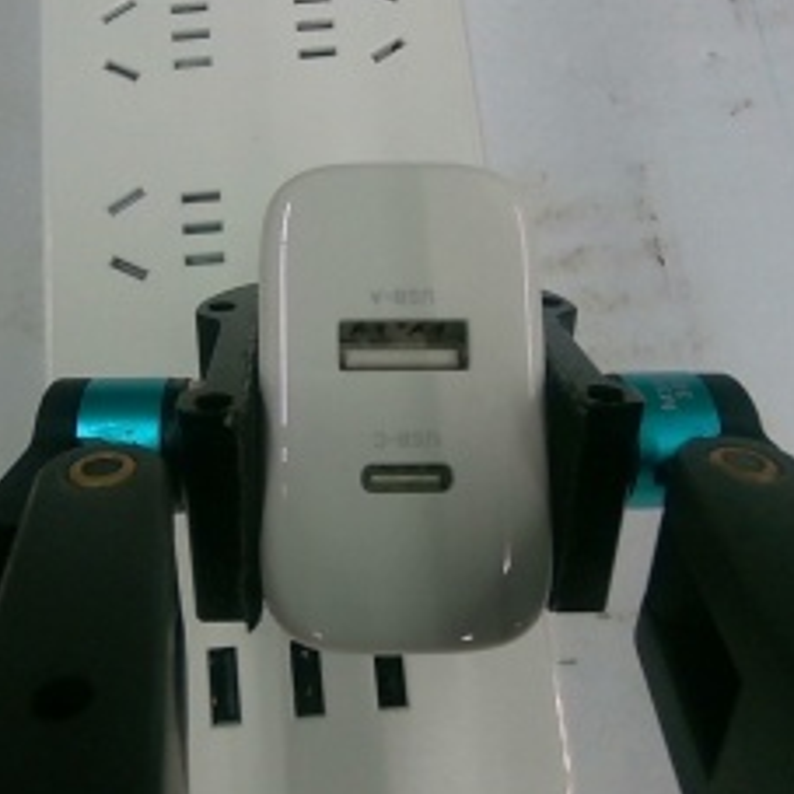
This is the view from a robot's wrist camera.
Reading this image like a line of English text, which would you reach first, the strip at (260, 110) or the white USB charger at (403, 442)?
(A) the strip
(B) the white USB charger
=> (A)
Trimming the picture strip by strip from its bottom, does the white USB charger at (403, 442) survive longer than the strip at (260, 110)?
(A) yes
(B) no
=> (B)
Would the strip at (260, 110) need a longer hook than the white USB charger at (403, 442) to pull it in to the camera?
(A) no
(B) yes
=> (B)
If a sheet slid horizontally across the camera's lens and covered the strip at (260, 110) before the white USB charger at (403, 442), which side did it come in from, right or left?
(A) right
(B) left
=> (B)
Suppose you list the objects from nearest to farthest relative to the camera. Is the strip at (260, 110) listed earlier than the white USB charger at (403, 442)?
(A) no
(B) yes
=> (A)
